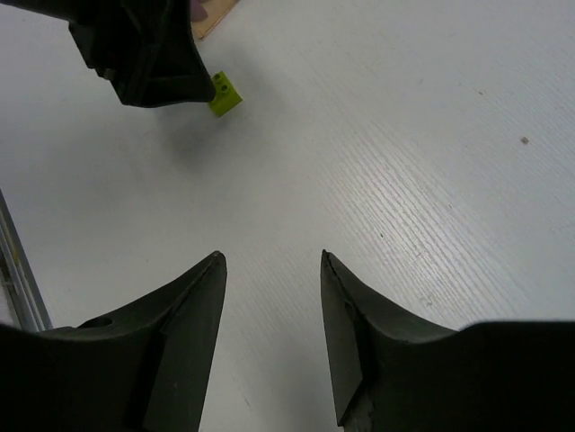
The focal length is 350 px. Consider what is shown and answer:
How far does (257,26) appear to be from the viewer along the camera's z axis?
1.270 feet

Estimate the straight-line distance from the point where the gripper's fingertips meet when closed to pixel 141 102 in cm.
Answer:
17.5

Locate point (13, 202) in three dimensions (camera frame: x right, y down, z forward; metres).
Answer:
(-0.342, -0.024, 0.434)

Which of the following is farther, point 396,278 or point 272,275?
point 272,275

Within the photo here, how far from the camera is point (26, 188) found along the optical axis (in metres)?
0.43

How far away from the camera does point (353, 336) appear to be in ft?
0.26

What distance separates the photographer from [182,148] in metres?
0.38

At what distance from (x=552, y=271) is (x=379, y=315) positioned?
0.26 m

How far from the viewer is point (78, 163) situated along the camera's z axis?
0.42m

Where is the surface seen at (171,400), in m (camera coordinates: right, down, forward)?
(-0.027, 0.041, 0.081)

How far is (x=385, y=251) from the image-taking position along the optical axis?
0.30 m

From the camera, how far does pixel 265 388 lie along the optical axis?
308 millimetres

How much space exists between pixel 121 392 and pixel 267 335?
0.27 m

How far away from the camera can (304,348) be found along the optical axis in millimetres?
306

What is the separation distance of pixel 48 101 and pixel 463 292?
53.0 cm

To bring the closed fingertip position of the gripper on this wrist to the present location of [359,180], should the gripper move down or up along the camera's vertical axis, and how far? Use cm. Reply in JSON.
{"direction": "up", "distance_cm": 5.4}

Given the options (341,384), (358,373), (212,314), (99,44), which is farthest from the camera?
(99,44)

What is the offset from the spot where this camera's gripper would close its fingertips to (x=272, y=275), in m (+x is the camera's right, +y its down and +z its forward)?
(-0.008, 0.034, 0.177)

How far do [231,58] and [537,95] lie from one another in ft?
0.98

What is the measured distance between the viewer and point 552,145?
285 millimetres

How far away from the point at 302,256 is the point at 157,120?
9.10 inches

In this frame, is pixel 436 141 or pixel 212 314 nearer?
pixel 212 314

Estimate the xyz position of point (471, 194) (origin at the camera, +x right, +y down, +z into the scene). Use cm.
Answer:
(15.4, -2.2, 29.4)

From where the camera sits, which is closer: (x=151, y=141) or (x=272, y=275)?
(x=272, y=275)

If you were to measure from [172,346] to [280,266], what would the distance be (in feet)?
0.81

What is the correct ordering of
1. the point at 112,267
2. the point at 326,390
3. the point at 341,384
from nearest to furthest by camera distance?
the point at 341,384
the point at 326,390
the point at 112,267

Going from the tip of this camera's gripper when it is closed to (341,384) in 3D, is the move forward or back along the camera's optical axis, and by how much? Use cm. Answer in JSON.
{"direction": "back", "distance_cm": 5.3}
